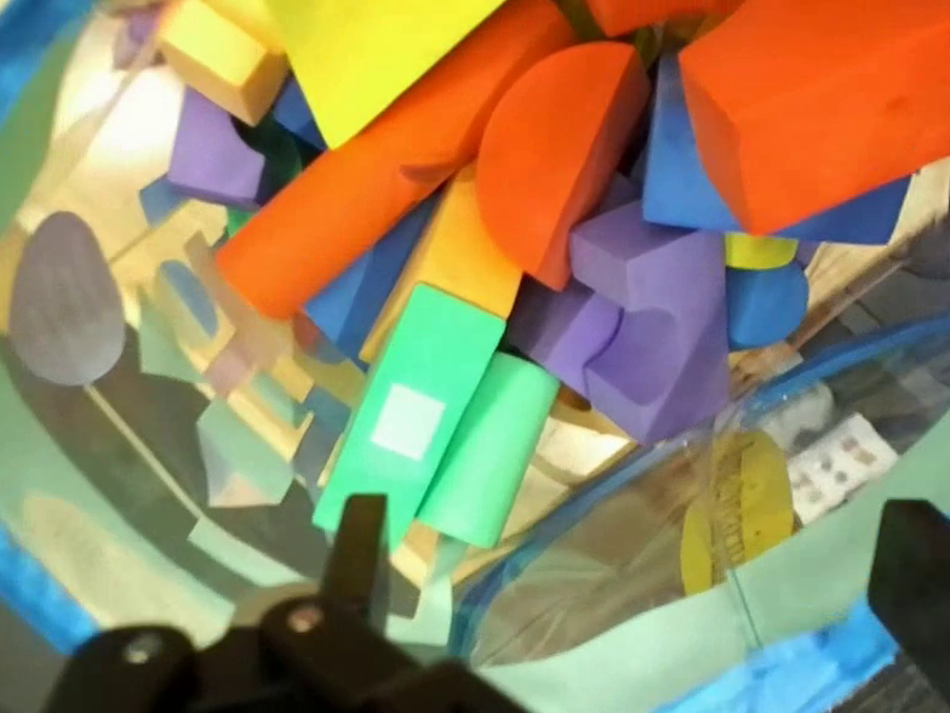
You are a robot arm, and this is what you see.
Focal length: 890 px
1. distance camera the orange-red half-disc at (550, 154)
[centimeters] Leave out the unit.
30.6
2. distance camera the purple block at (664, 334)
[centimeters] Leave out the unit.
32.7
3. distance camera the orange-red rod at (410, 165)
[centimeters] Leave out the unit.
32.4
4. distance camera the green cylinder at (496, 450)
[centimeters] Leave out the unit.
35.9
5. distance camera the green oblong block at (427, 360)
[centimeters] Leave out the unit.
33.8
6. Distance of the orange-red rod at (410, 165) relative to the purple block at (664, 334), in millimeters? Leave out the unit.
112
